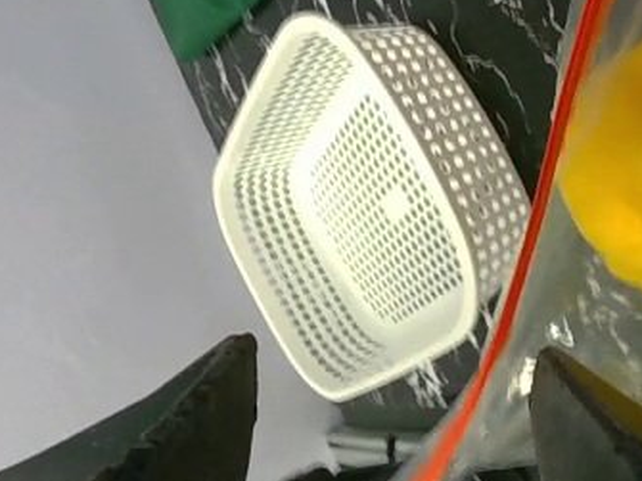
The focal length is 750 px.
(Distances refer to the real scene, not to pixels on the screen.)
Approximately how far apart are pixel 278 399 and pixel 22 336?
0.310m

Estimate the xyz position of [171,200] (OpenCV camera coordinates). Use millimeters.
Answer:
(-182, -49, 950)

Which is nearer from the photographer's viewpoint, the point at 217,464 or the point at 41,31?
the point at 217,464

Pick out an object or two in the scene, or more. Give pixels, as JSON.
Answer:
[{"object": "zip strip", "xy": [520, 255]}]

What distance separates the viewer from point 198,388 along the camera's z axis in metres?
0.116

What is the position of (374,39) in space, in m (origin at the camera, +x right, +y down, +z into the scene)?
(0.034, -0.126, 0.474)

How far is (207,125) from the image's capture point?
91.7cm

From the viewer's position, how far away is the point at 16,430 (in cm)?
84.1

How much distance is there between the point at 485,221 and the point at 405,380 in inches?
13.30

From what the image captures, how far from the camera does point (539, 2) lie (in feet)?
1.392

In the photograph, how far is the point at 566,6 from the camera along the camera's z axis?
16.10 inches

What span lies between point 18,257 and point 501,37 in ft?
2.056

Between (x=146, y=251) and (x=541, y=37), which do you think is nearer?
(x=541, y=37)

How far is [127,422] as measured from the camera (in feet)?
0.338

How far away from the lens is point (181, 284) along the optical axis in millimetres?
936

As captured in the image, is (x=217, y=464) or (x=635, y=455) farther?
(x=217, y=464)

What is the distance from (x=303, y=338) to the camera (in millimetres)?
734

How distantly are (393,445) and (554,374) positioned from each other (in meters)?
0.730
